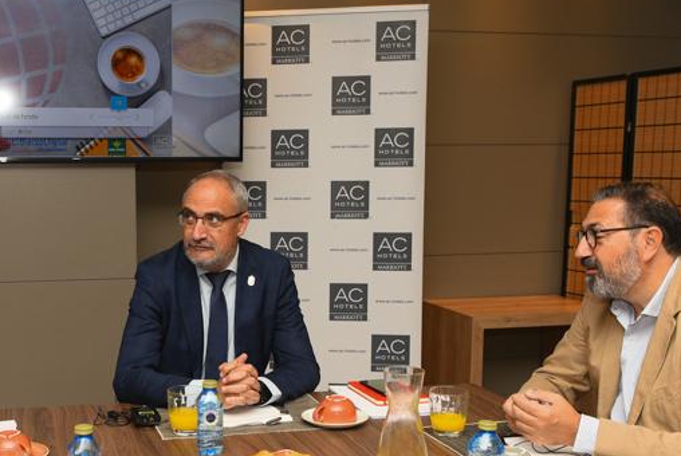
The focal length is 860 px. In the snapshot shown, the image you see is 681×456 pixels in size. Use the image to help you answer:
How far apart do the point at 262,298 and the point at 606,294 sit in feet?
3.44

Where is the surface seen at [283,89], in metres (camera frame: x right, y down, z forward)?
(-0.29, -0.68, 4.33)

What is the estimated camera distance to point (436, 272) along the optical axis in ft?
17.3

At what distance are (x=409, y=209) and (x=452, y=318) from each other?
82 centimetres

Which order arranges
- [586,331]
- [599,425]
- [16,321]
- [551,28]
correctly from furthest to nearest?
[551,28], [16,321], [586,331], [599,425]

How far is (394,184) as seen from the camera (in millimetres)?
4429

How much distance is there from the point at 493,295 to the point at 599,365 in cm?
302

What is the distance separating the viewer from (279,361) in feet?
9.26

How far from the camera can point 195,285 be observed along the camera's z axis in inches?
109

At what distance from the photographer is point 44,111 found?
3.72 m

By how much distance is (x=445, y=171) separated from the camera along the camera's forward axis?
5.25 m

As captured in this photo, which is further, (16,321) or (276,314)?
(16,321)

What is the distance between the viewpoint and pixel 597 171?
17.2 feet

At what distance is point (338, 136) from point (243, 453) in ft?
8.69

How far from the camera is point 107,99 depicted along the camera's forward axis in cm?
382

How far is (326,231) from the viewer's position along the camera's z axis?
440cm

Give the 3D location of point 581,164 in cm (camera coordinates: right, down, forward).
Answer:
(139, -36, 538)

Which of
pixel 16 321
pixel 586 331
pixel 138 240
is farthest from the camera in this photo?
pixel 138 240

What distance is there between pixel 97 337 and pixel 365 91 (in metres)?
1.78

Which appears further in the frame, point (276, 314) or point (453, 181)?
point (453, 181)

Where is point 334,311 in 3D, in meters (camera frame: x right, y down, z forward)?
(-0.04, 0.43, 4.44)

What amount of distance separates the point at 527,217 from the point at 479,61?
3.23ft
